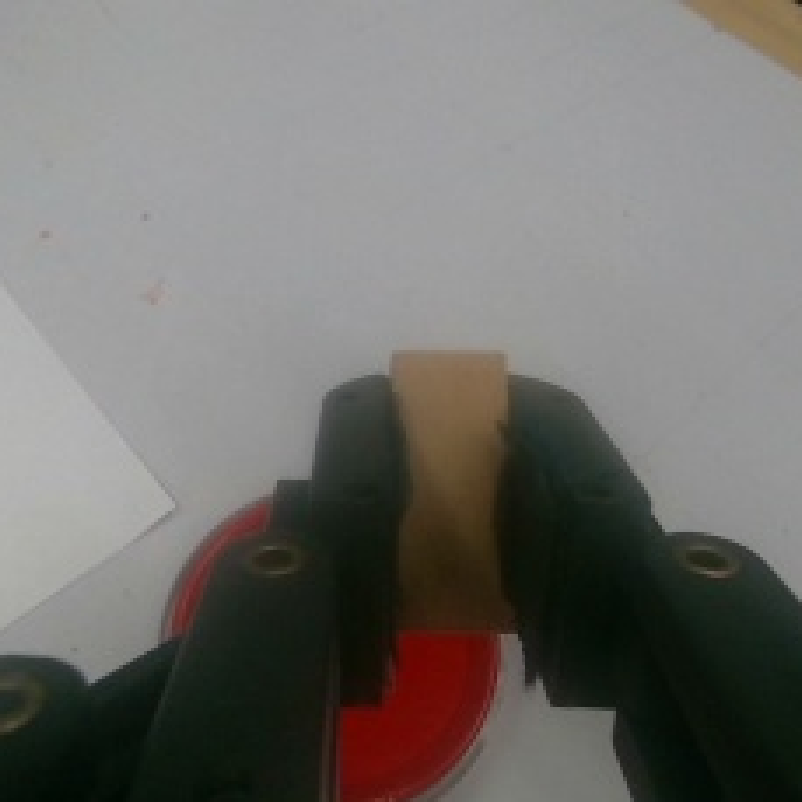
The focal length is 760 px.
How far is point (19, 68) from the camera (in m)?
0.286
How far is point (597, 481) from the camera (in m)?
0.082
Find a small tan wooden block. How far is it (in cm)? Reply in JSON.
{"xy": [450, 383], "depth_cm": 10.1}
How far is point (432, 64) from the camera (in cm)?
31.6
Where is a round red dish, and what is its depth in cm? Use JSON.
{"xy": [408, 744], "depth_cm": 16.4}
